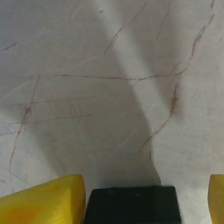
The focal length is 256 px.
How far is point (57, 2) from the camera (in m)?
0.086
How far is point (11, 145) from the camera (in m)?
0.096
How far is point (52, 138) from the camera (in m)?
0.096
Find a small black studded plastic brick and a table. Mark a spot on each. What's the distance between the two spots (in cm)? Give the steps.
Small black studded plastic brick: at (132, 215), depth ≈ 7.9 cm
Table: at (200, 33), depth ≈ 9.0 cm
Offset across the image ≈ 6.4 cm
Depth offset = 9.0 − 7.9 = 1.1 cm
Distance = √(offset across the image² + depth offset²) = √(6.4² + 1.1²) = 6.5 cm
